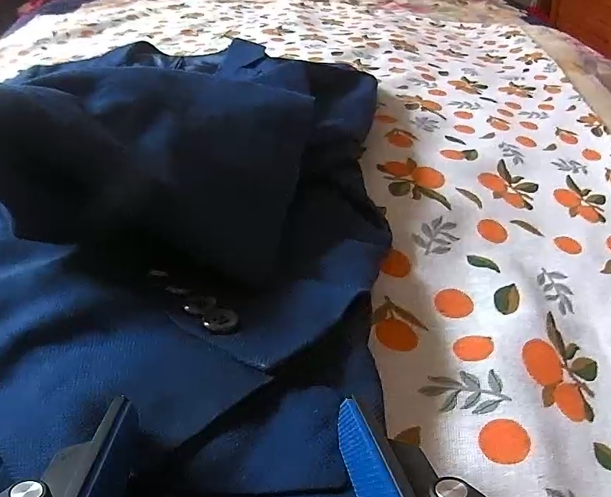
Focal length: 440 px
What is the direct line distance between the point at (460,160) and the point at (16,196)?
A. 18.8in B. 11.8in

B

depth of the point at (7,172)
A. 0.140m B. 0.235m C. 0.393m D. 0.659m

A

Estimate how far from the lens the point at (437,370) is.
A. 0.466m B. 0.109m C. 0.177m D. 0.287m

C

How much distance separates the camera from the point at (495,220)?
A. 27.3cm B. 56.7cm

A

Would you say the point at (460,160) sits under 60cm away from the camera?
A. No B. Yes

B

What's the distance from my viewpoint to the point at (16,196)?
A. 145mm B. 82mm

A

